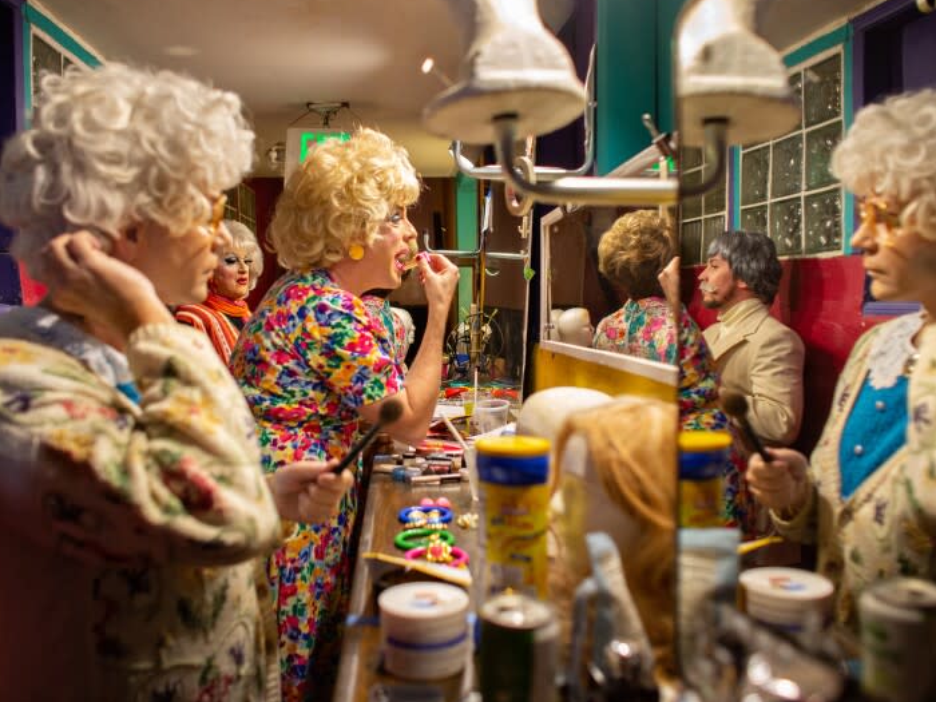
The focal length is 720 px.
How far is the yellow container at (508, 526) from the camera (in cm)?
69.0
